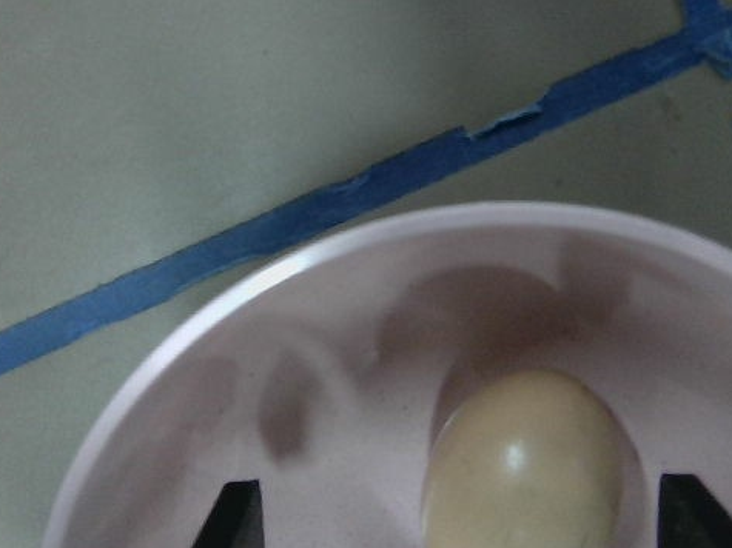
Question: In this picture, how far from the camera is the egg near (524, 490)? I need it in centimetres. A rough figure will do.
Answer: 15 cm

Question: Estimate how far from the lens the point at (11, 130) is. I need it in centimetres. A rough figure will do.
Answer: 17 cm

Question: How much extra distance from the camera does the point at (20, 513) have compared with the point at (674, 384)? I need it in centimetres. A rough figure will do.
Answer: 3 cm

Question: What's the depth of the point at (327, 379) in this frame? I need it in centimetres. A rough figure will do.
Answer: 17 cm

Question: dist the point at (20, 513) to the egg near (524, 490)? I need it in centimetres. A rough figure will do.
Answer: 13 cm

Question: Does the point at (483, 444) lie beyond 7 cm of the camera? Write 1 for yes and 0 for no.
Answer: 1

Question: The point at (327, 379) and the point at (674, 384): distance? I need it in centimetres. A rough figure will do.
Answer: 8 cm

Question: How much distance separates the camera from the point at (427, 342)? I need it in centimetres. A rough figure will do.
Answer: 17 cm

